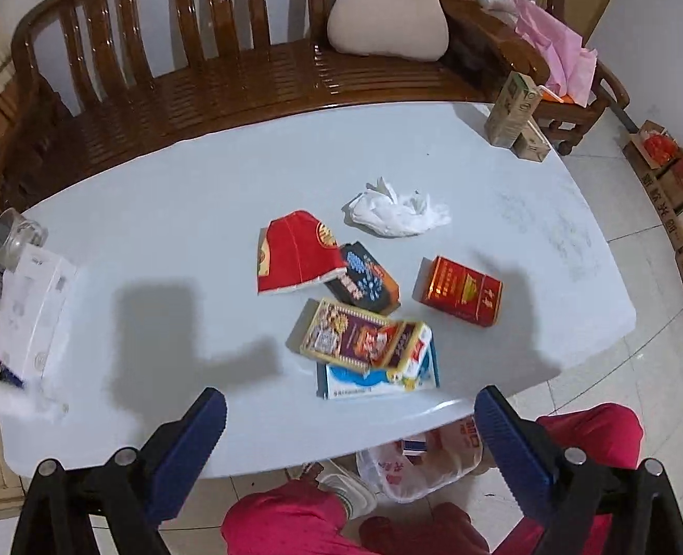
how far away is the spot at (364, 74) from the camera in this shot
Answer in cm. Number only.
89.2
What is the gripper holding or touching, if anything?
Nothing; it's empty.
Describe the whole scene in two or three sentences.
A white-topped table with small boxes, packets and a crumpled white item on it stands in a tiled room, with a dark wooden bench behind it. Two dark gripper arms with blue pads reach in from the bottom edge, and the legs of someone in red trousers are visible below the table. A plastic-lined bin sits on the floor near the table's front edge.
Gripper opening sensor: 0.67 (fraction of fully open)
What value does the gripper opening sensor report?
The gripper opening sensor reports 0.67 of fully open.
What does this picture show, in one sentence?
It shows a white table scattered with small colourful packets and boxes, seen from above with a pair of gripper arms in the foreground.
